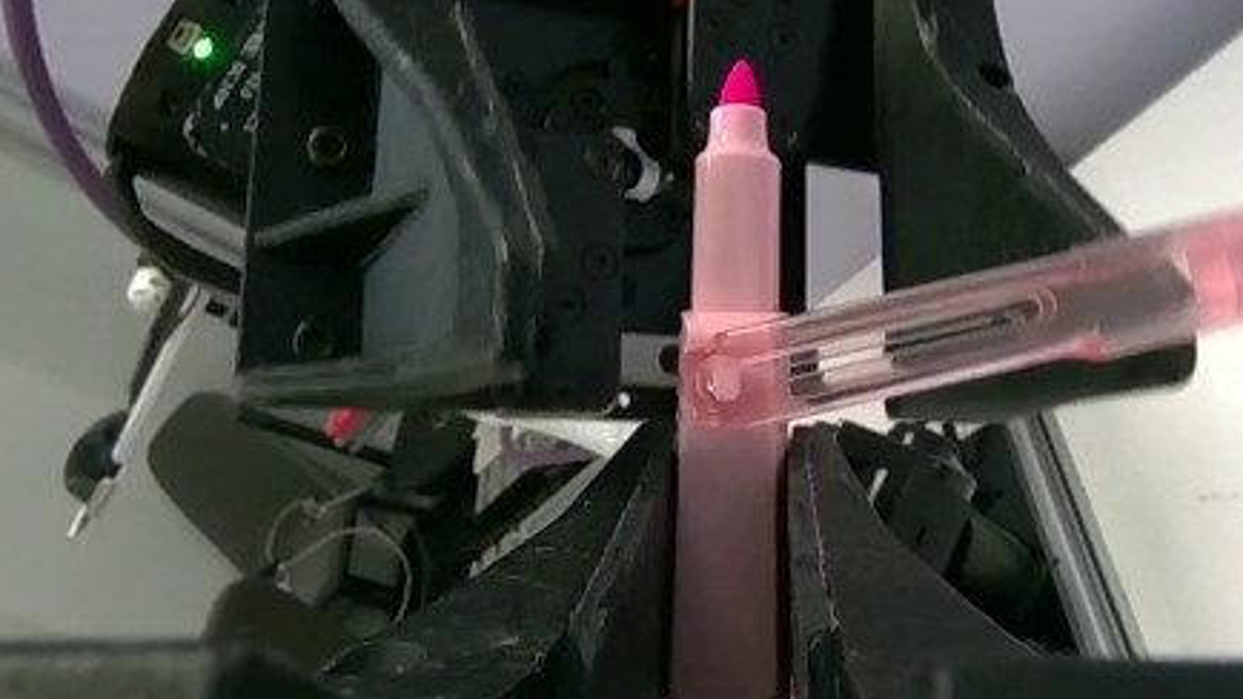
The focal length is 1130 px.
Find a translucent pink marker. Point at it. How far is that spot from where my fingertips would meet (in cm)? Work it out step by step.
Where the fingertips would meet: at (733, 452), depth ~ 14.9 cm
Translucent pink marker: at (1112, 299), depth ~ 13.0 cm
Ahead = object depth - fingertip depth = 13.0 - 14.9 = -1.9 cm
Right of the fingertips ~ 4.4 cm
Down from the fingertips ~ -2.0 cm
Straight-line distance = sqrt(ahead**2 + right**2 + down**2) = sqrt((-1.9)**2 + 4.4**2 + (-2.0)**2) = 5.2 cm
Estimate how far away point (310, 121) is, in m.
0.172
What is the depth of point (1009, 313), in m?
0.131
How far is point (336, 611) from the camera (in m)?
2.598
